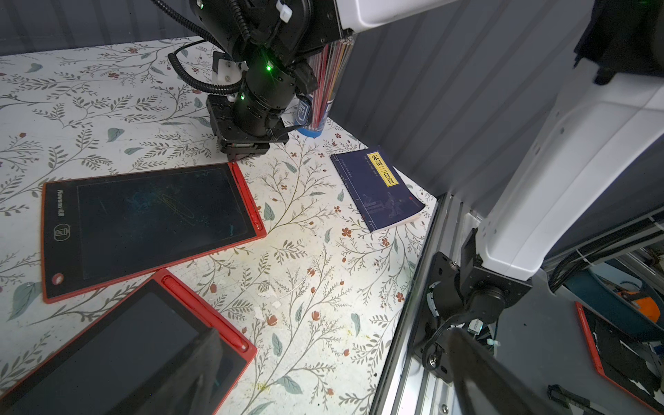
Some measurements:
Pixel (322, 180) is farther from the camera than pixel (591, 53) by 11 in.
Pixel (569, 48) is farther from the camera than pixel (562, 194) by 7 in.
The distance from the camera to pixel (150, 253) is 11 in.
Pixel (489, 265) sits 10 in from the camera.
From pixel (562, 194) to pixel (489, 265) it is 4 in.
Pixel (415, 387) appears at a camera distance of 12 in.
